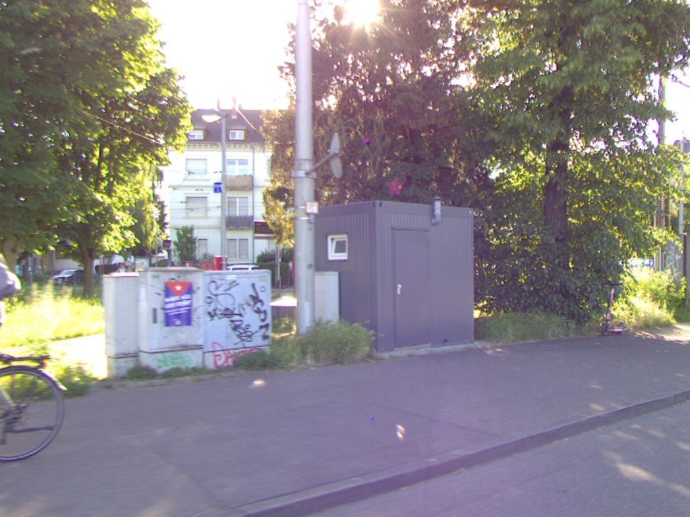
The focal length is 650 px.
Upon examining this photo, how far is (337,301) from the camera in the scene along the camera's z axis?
39.3 feet

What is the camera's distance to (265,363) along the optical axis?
946 cm

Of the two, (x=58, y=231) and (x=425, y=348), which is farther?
(x=58, y=231)

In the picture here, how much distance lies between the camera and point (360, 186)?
1566cm

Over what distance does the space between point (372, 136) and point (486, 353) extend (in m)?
6.76

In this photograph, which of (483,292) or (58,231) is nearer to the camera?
(483,292)

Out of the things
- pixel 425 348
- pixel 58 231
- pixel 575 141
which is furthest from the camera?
pixel 58 231

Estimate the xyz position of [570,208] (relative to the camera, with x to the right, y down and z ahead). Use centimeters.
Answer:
(586, -124, 1684)

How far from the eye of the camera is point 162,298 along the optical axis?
8931 millimetres

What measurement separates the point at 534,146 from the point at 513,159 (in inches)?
23.9

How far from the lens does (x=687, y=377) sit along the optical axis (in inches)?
341

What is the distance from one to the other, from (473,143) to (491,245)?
3.26 m

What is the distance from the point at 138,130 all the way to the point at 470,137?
18933mm

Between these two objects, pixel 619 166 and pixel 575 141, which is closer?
pixel 619 166

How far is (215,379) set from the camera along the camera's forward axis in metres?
8.30

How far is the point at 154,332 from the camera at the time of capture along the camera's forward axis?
8.85m

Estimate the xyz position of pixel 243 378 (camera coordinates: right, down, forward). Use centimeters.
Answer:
(-129, 147, 836)

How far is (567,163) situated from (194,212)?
5065 cm

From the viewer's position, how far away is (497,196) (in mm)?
17017

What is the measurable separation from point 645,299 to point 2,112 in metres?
18.3

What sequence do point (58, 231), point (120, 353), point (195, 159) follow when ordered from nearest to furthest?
point (120, 353) → point (58, 231) → point (195, 159)

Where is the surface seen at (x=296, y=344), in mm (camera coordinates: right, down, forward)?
(-744, 1272, 10082)

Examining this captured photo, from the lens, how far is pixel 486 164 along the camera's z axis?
61.0 feet
